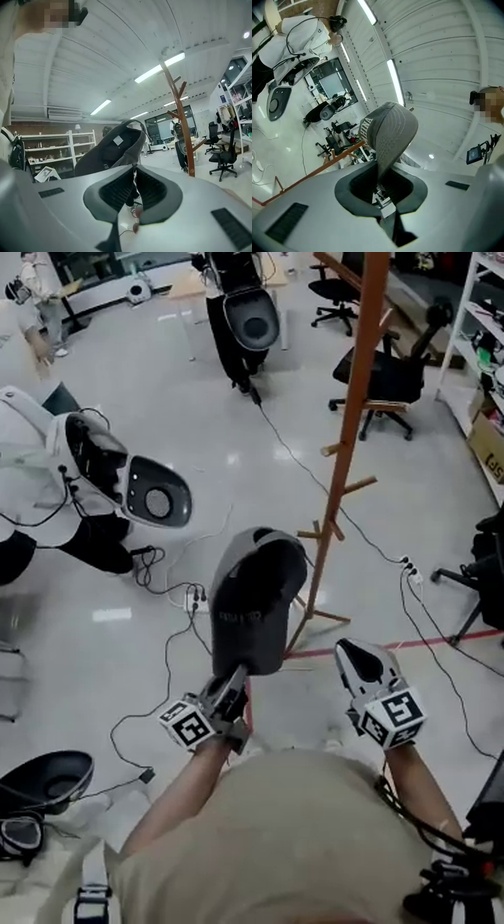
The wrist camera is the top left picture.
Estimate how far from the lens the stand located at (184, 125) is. About 0.33 m.
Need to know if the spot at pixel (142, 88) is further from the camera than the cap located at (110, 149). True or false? True.
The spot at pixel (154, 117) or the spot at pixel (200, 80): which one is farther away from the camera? The spot at pixel (154, 117).
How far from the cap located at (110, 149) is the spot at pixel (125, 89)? About 2.35 m.
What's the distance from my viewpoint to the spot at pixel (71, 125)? About 3.45 m.
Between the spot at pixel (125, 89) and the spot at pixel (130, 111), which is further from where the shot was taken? The spot at pixel (130, 111).
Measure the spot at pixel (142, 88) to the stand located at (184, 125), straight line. About 2.66 m.
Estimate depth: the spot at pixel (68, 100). About 2.42 m.
